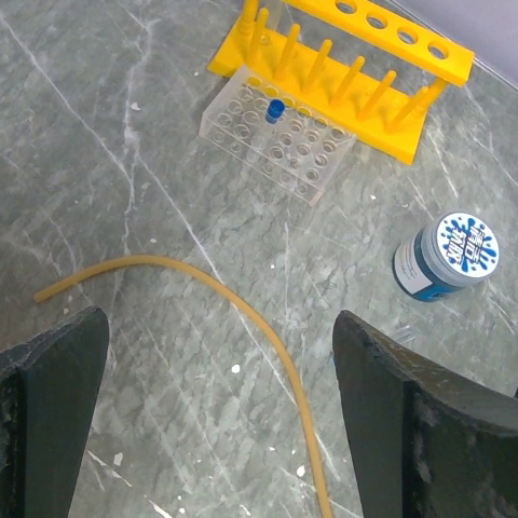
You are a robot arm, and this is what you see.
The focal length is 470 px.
Q: Would a rule saying the gripper must be to the right of the tan rubber tube near (110, 264), in the camera's view, be satisfied?
1: yes 2: no
A: 1
Q: Would rotating the camera to the left push the tan rubber tube near (110, 264) further from the centre of view?
1: yes 2: no
A: 2
